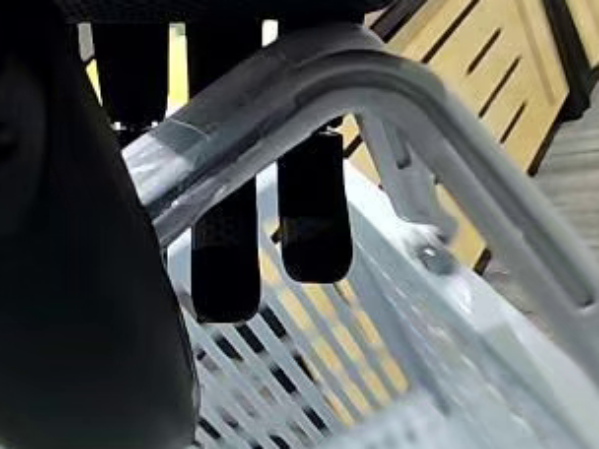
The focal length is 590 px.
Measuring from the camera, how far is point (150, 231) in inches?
2.67

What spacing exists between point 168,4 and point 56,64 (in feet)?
0.08

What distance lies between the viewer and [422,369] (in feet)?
1.30

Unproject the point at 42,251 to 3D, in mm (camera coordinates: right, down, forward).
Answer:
(-25, 3, 54)

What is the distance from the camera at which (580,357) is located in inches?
4.75

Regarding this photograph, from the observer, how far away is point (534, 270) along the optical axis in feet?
0.39

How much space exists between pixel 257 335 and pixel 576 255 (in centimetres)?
26.8

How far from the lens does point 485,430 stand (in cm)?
35.0

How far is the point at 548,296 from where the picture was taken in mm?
119

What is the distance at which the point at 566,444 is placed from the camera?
0.589 feet

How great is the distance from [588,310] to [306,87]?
64mm

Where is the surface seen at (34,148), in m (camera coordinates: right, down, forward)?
(-0.024, -0.007, 0.051)

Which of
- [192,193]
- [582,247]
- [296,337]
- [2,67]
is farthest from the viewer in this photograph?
[296,337]

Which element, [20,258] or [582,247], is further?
[582,247]

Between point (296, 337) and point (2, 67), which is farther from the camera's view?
point (296, 337)

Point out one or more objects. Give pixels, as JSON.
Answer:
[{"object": "handle bars", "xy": [332, 87]}]

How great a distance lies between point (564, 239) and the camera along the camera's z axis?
11.5 cm

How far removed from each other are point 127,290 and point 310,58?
0.05 m
